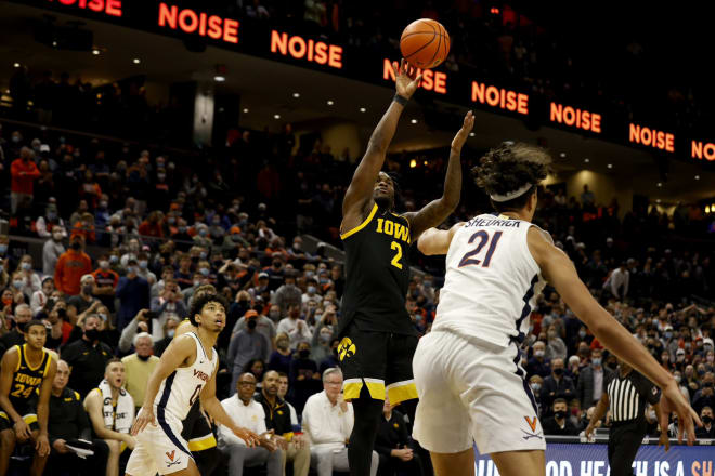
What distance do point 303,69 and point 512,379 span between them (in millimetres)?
21296

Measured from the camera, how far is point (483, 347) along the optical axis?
12.3 ft

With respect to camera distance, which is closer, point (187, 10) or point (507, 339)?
point (507, 339)

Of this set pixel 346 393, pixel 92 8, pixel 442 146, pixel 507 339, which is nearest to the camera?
pixel 507 339

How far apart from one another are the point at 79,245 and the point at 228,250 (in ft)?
13.2

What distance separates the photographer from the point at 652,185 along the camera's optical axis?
3722 cm

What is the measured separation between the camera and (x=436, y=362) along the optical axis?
12.6 ft

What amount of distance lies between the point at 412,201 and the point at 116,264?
1234 cm

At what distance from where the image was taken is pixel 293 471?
36.4 ft

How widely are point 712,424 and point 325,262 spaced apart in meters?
8.01

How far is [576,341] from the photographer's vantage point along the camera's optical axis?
60.5 ft

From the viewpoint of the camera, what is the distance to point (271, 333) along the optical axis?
13234mm

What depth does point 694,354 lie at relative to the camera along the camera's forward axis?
64.2 ft

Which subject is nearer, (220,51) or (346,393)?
(346,393)

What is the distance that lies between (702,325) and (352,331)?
63.2 feet

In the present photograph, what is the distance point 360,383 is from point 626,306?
18827 mm

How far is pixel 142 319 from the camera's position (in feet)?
39.7

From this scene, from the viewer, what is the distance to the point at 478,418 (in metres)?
3.71

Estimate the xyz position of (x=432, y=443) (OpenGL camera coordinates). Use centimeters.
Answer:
(33, -89, -396)

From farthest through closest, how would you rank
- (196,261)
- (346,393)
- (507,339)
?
(196,261)
(346,393)
(507,339)

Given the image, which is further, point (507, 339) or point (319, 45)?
point (319, 45)

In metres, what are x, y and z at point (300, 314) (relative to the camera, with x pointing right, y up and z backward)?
(-0.89, -1.20, -14.35)

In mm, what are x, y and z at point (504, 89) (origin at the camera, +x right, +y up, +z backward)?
(4240, 4302, -26344)
